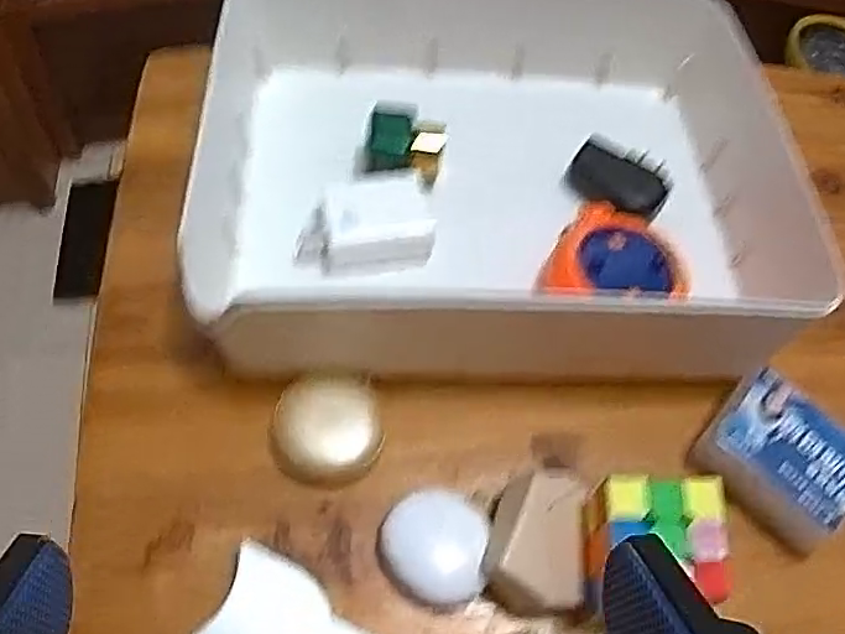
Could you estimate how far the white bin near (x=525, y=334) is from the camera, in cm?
The camera is 32.2 cm from the white bin near (x=525, y=334).
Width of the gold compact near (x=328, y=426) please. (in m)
0.052 m wide.
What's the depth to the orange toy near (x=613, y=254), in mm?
Depth: 365 mm.
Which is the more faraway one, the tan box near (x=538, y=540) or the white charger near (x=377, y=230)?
The white charger is farther.
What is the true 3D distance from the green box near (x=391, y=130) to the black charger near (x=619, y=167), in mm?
My estimate is 134 mm.
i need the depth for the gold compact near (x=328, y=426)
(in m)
About 0.346 m.
